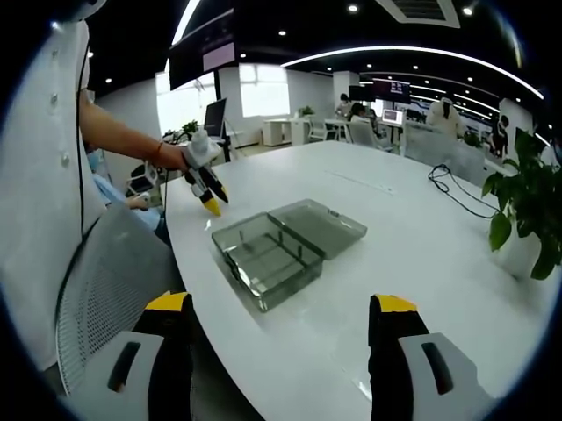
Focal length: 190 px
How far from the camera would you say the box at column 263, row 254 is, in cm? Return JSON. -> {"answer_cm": 32.4}
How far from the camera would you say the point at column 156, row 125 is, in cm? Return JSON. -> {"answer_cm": 353.6}
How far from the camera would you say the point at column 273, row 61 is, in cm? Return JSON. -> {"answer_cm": 432.1}
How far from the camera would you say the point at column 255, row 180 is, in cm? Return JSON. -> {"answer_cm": 65.0}
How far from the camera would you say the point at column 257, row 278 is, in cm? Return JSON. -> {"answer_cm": 27.8}
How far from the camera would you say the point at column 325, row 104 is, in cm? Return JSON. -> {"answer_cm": 582.7}
